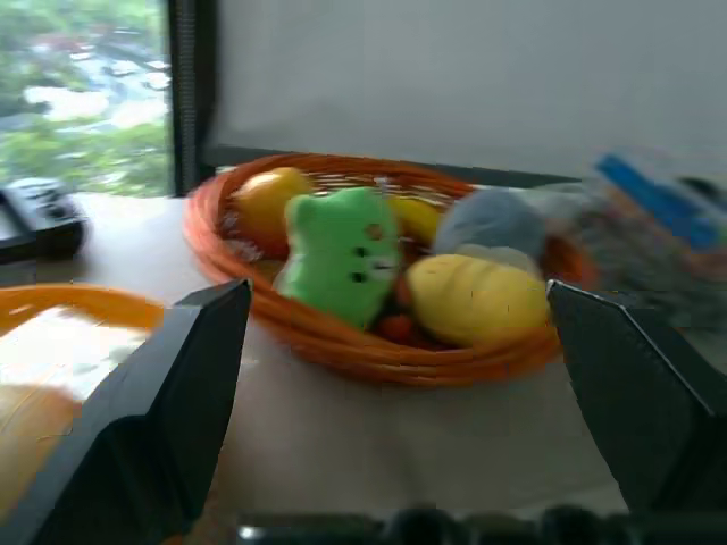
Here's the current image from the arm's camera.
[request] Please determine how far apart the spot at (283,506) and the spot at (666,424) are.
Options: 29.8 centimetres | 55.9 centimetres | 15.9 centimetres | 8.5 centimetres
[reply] 15.9 centimetres
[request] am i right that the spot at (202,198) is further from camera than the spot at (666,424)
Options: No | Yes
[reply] Yes
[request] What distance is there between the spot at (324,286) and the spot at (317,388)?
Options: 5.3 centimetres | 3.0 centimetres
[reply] 5.3 centimetres
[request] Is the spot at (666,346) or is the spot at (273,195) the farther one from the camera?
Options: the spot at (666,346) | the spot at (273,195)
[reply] the spot at (273,195)
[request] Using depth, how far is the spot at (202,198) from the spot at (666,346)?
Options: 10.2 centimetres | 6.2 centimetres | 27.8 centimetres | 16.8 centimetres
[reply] 27.8 centimetres
